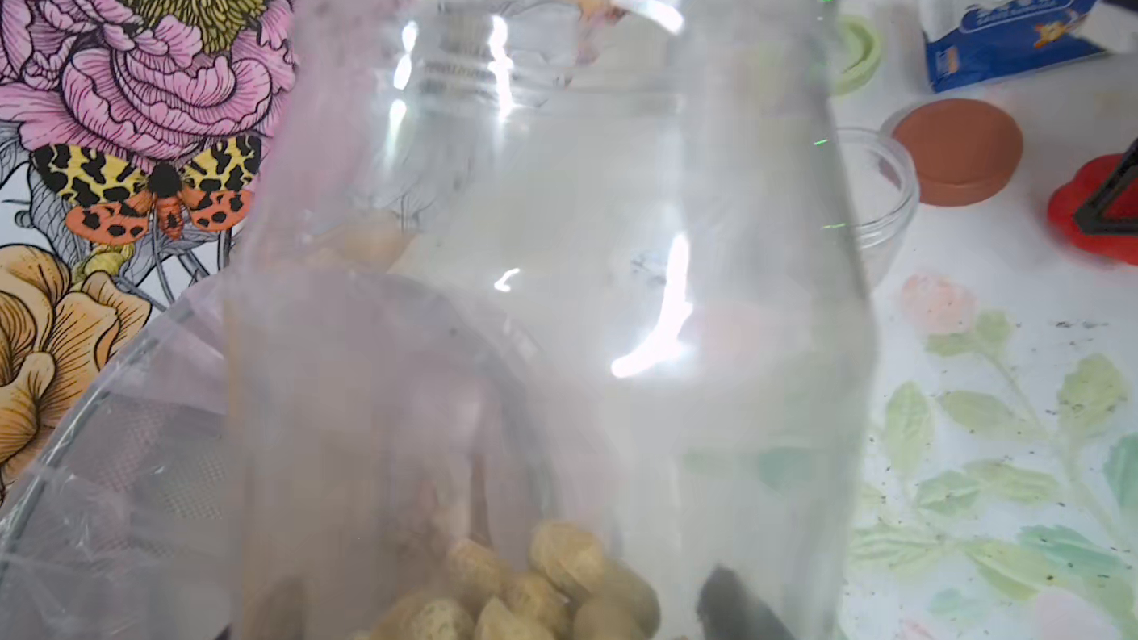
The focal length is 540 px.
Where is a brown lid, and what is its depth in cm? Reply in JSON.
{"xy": [959, 139], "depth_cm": 41.8}
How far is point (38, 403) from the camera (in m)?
0.474
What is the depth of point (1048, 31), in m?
0.418
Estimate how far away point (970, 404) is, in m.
0.363
